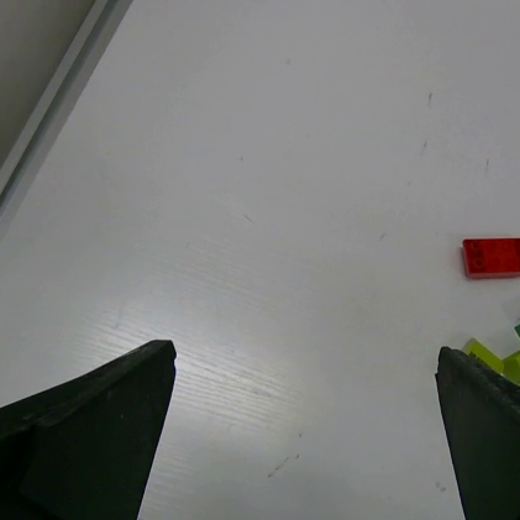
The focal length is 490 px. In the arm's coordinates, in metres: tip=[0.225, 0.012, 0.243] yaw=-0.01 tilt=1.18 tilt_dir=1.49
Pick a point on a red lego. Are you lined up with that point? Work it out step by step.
Red lego: at (490, 258)
Where the gripper would land if lowered straight down: (262, 409)
Error right in the image ≈ 0.189 m
Error up in the image ≈ 0.129 m
Image right, in the arm's axes = (cos(yaw), sin(yaw)) = (cos(-0.01), sin(-0.01)) = (1.000, -0.010)
Image up, in the arm's axes = (-sin(yaw), cos(yaw)) = (0.010, 1.000)
Move = error right × image right + error up × image up = 0.189 × (1.000, -0.010) + 0.129 × (0.010, 1.000) = (0.190, 0.127) m
New position = tip + move = (0.225, 0.012) + (0.190, 0.127) = (0.415, 0.139) m
Length of the move = √(0.190² + 0.127²) = 0.229 m
Lined up (within 0.02 m)? 0.229 ≥ 0.02, so no
